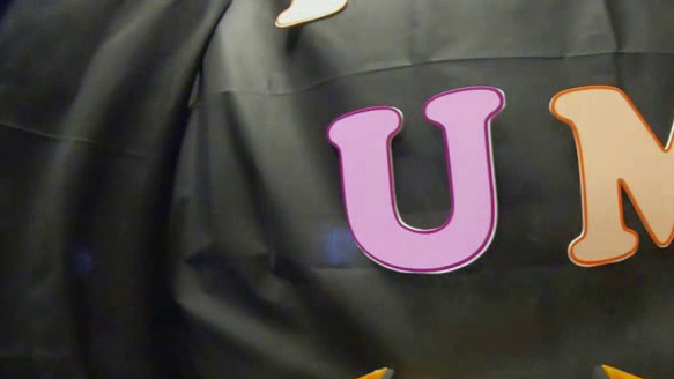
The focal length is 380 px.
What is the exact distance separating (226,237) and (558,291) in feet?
2.093

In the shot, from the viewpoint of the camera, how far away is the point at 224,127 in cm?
79.8

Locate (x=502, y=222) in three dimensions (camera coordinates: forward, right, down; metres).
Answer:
(0.504, 0.242, 0.056)

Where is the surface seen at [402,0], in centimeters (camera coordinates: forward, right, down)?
(68.3, 9.6, -44.8)

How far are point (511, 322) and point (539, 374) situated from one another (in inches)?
4.72

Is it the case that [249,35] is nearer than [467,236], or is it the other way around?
[467,236]

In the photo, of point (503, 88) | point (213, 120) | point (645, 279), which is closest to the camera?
point (645, 279)

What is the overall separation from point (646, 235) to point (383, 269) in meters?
0.431

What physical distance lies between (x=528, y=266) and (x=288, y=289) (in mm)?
455

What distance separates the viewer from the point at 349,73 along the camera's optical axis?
703 mm

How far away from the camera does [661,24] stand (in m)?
0.402

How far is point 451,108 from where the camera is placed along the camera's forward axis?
1.841ft

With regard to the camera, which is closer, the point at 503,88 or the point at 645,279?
the point at 645,279

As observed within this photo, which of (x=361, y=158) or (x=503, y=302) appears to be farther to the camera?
(x=361, y=158)

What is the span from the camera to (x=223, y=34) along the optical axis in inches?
34.06

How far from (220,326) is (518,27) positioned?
34.49 inches

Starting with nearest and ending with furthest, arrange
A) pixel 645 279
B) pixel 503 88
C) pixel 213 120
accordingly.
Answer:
pixel 645 279
pixel 503 88
pixel 213 120

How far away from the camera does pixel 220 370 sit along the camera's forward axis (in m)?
0.709

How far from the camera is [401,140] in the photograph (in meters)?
0.621

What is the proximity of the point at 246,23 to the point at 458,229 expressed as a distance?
2.534ft

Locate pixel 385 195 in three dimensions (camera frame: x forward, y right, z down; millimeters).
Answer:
(619, 82, 12)

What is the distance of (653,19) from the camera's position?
412mm

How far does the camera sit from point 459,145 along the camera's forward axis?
54.7cm
